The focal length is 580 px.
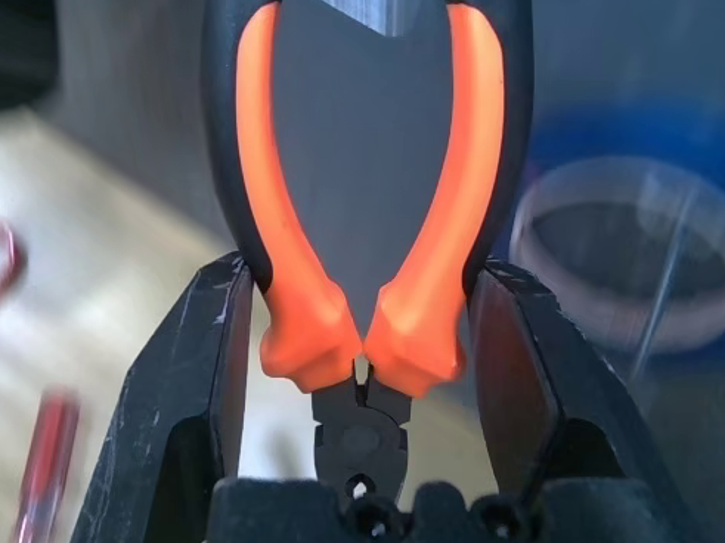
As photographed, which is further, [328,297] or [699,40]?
[699,40]

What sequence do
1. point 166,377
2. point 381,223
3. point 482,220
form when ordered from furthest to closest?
point 381,223 → point 482,220 → point 166,377

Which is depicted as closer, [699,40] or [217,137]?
[217,137]

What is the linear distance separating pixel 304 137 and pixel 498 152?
19.7 centimetres

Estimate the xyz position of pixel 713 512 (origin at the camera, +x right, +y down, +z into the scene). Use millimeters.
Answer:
(189, 130, 339)

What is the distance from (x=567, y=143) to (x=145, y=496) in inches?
7.21

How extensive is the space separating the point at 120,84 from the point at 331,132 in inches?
6.27

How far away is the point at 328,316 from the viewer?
0.370ft

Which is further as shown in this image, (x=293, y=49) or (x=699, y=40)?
(x=293, y=49)

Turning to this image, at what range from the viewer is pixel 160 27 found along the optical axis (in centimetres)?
28.2

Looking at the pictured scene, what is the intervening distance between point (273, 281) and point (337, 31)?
0.153 meters

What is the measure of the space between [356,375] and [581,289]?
0.163m

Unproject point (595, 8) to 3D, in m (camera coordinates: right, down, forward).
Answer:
(0.068, -0.077, 0.173)

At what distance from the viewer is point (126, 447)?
0.243 feet

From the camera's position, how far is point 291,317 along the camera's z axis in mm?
112

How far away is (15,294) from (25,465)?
0.126 meters

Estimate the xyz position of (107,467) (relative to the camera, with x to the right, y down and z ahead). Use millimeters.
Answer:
(-32, 25, 72)

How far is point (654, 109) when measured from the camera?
0.607ft

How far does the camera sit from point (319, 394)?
0.123 metres

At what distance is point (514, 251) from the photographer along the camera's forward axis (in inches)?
9.91

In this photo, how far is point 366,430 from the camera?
0.413 ft

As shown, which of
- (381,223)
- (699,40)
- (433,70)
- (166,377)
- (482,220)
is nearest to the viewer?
(166,377)

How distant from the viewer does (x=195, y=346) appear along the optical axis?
0.090 metres
